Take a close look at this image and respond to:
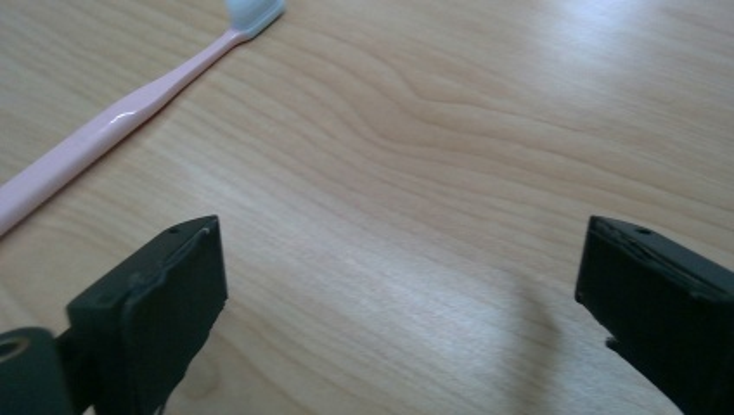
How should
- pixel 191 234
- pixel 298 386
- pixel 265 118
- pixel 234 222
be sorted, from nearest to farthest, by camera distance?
1. pixel 191 234
2. pixel 298 386
3. pixel 234 222
4. pixel 265 118

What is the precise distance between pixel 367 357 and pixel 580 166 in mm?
97

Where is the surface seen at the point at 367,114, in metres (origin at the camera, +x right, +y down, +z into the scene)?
(0.001, -0.035, 0.143)

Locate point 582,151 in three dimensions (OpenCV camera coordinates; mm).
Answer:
(77, -20, 134)

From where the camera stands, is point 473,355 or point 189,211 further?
point 189,211

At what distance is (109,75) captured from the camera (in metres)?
0.155

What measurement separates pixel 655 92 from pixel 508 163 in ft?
0.238

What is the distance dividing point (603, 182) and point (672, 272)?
72mm

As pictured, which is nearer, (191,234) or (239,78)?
(191,234)

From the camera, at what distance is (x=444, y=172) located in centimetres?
13.0

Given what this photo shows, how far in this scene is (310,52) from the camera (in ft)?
0.524

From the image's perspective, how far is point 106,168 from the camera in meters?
0.132

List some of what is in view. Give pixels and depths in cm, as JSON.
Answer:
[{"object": "brush", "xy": [130, 111], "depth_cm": 14.1}]

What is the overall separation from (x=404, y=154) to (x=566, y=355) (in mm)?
79

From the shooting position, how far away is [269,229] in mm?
121

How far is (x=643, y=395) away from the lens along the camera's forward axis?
0.318 feet

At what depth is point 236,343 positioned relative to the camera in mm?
104

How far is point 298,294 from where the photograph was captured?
0.362 ft
